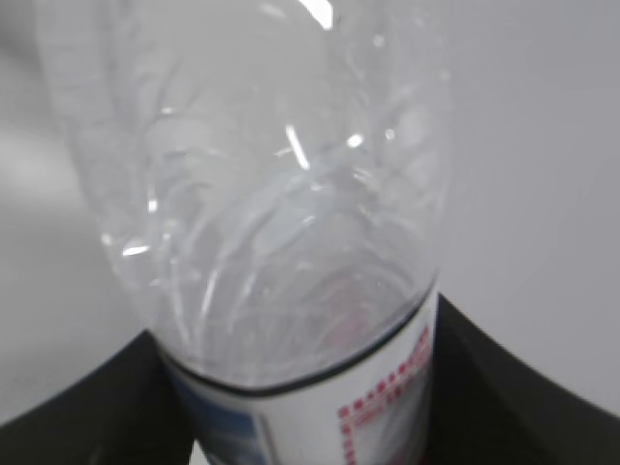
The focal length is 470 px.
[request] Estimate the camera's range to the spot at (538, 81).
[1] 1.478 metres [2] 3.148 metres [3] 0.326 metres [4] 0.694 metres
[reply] [3]
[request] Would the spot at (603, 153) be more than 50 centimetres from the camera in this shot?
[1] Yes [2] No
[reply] [2]
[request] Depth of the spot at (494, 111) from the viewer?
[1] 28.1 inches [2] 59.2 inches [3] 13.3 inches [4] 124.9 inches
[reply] [3]
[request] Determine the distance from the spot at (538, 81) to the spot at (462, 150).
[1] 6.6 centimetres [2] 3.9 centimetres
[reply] [1]
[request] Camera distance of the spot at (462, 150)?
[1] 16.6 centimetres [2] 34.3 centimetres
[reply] [2]
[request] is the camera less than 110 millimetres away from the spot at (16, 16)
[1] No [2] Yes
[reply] [1]
